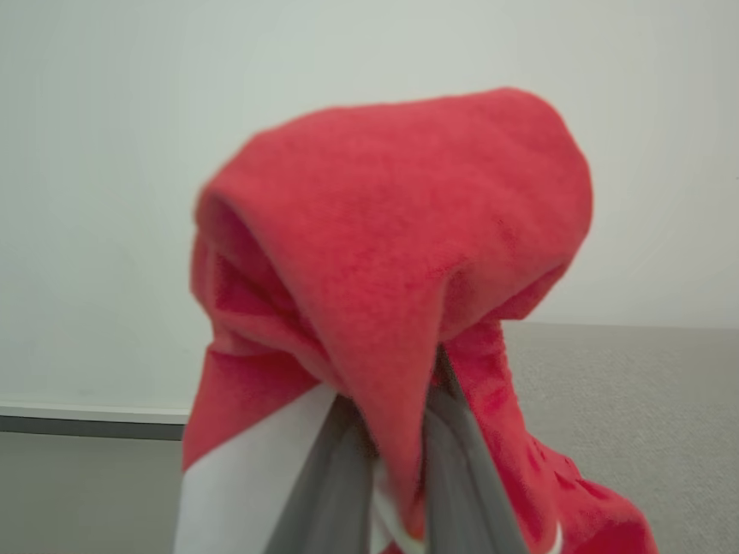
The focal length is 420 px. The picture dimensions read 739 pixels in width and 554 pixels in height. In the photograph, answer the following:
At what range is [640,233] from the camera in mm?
641

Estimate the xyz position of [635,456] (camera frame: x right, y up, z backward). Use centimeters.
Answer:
(20.2, -13.7, -28.8)

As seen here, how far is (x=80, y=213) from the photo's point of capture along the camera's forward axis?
0.676 m

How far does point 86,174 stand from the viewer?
25.84 inches

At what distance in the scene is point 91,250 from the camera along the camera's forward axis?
695 mm

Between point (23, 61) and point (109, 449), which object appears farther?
point (109, 449)

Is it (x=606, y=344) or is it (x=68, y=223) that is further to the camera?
(x=68, y=223)

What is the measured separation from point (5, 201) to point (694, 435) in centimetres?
94.0

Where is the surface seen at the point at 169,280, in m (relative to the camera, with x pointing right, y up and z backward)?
(-0.329, -0.007, -0.707)

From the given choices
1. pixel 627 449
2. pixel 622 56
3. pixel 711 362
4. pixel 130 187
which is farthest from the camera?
pixel 130 187

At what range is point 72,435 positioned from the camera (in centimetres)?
81.5

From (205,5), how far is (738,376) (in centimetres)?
76.9

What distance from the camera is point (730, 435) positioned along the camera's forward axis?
297mm

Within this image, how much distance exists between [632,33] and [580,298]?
0.396 m

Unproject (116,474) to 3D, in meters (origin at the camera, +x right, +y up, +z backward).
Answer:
(-0.448, -0.348, -0.730)

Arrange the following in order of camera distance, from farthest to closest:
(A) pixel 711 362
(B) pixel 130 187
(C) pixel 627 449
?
(B) pixel 130 187 > (A) pixel 711 362 > (C) pixel 627 449

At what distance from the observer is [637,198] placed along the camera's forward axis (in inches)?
24.56

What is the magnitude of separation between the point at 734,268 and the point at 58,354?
1196mm

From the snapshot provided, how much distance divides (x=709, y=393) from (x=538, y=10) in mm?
517

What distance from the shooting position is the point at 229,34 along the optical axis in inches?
23.09

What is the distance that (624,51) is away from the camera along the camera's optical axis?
56.1 centimetres

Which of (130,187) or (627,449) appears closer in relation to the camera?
(627,449)

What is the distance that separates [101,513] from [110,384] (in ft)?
0.731
